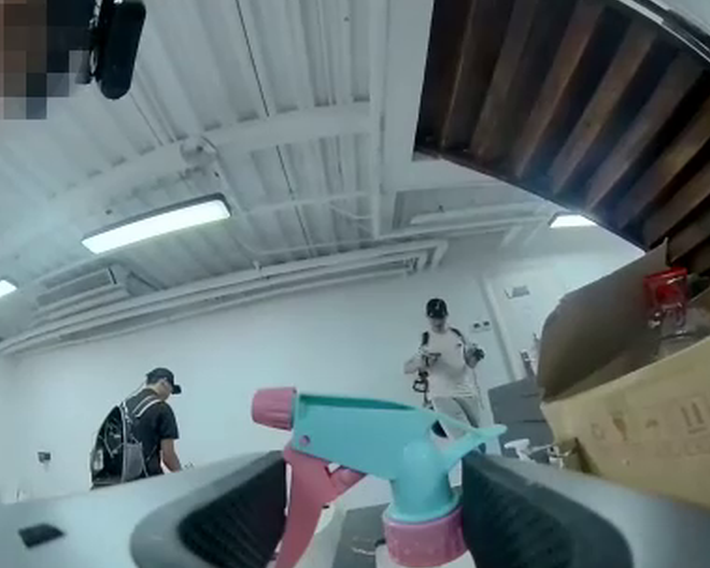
Question: What's the camera-distance offset of point [251, 352] beyond point [559, 380]? In cm, please. Round it. Write numbers in words.
Answer: Two hundred twenty centimetres

Question: Quick one: depth of point [249, 144]? In cm, please. Round it. Write numbers in words.
Answer: One hundred sixty-one centimetres

Question: Could you work out the distance between point [251, 352] and point [249, 144]? In cm, please. Round it. Write numbers in words.
Answer: One hundred eighty-eight centimetres

Question: If you measured from the camera, would point [378, 511] or point [142, 163] be closer?
Answer: Point [378, 511]

Question: What distance separates point [488, 172] from the camera? In cm, please. Round it. Write numbers in words.
Answer: One hundred seventy-three centimetres

Question: How far does point [585, 411] sit from point [559, 380]? In cm, please. Round it. Write numbers in words.
Answer: Thirteen centimetres

